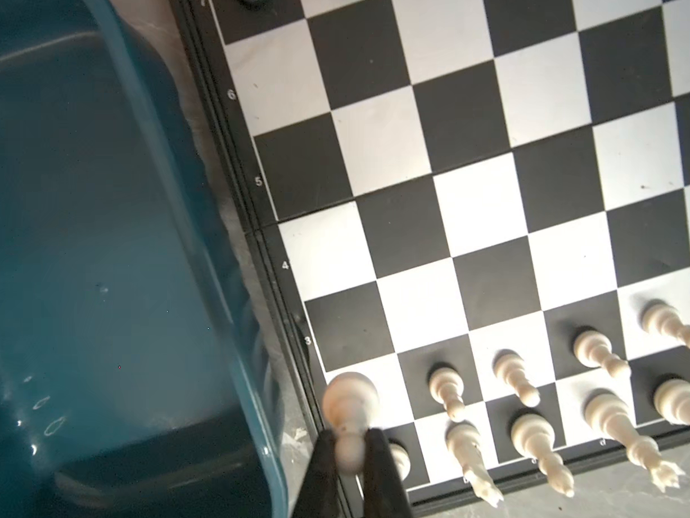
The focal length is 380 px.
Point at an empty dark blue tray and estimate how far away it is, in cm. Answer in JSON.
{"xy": [30, 253], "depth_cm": 18.8}
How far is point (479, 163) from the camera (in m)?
0.17
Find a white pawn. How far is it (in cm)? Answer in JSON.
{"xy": [350, 400], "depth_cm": 9.7}
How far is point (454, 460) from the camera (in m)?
0.19
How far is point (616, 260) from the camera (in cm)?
17.4
